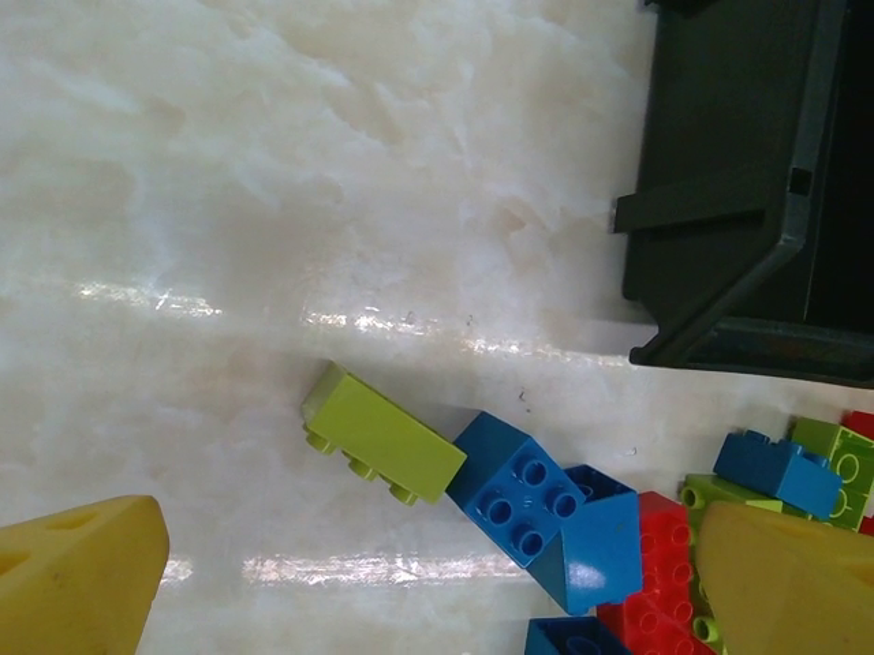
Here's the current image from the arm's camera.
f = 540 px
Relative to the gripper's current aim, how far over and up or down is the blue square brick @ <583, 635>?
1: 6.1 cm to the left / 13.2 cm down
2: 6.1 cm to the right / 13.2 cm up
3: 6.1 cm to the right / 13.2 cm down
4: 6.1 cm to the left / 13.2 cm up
3: 6.1 cm to the right / 13.2 cm down
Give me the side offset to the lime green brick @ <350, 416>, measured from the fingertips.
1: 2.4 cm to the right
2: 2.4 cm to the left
2: 2.4 cm to the left
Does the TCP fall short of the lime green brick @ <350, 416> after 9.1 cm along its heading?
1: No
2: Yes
1: No
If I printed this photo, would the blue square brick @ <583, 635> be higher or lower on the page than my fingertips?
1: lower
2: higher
1: lower
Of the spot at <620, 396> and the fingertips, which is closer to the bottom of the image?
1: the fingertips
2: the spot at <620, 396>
1: the fingertips
